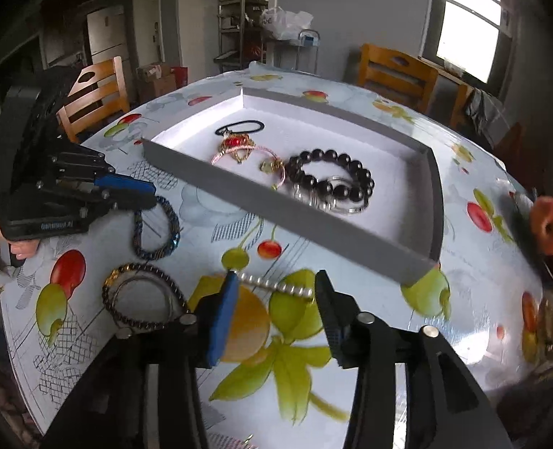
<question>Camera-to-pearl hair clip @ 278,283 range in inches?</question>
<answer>5.7 inches</answer>
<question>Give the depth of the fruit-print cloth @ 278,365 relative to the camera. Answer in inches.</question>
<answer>4.4 inches</answer>
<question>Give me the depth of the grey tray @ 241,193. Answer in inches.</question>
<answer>6.7 inches</answer>
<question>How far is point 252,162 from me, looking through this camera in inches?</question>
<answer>8.9 inches</answer>
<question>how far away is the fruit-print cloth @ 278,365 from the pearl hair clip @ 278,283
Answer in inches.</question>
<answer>2.2 inches</answer>
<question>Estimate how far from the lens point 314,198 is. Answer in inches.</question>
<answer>7.3 inches</answer>
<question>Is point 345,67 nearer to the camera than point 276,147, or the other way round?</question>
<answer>point 276,147</answer>
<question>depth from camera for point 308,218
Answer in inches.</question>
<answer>5.9 inches</answer>
